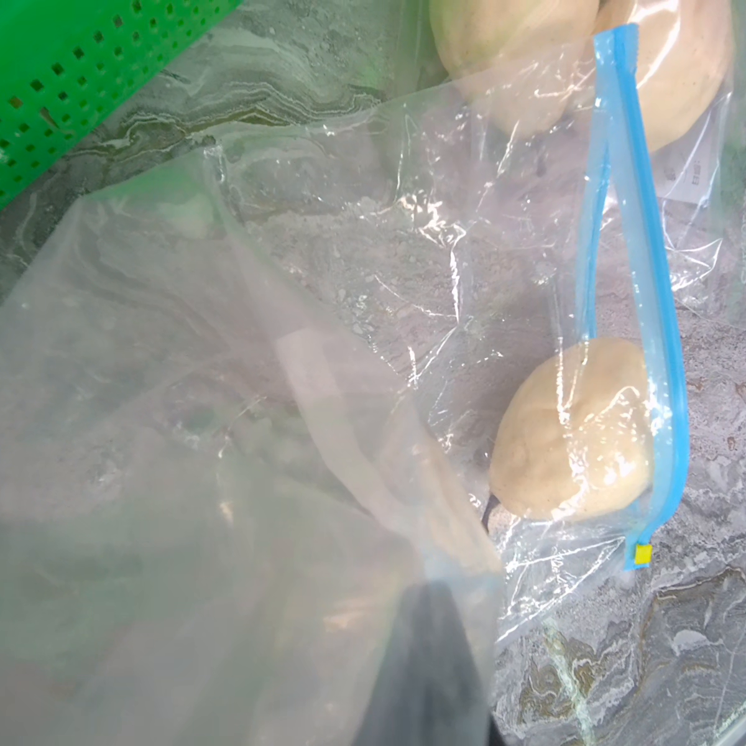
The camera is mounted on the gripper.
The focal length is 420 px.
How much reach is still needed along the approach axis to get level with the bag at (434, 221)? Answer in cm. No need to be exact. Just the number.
16
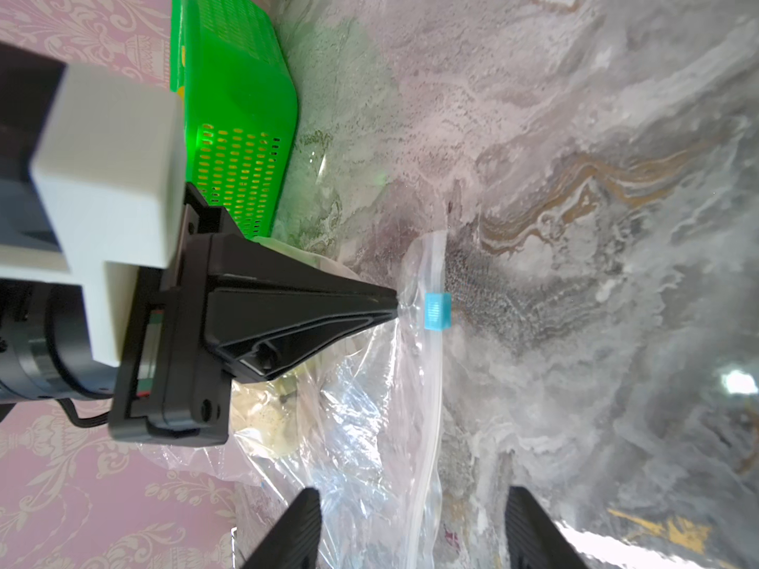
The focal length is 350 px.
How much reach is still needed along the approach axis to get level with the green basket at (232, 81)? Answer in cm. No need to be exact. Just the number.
28
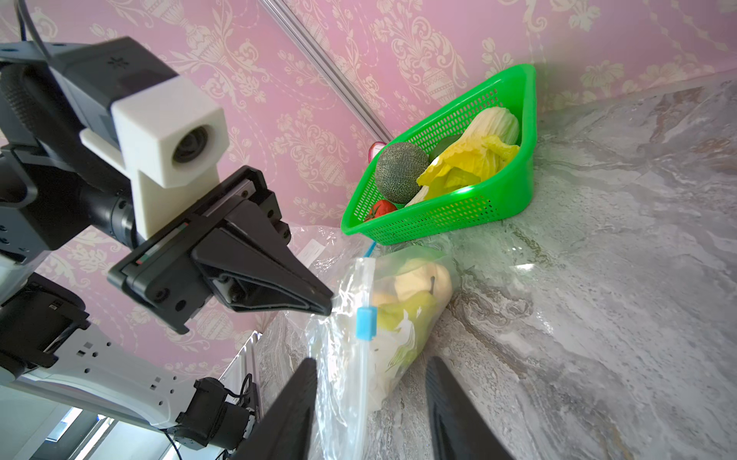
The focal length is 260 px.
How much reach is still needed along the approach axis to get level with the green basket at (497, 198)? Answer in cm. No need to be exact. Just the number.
26
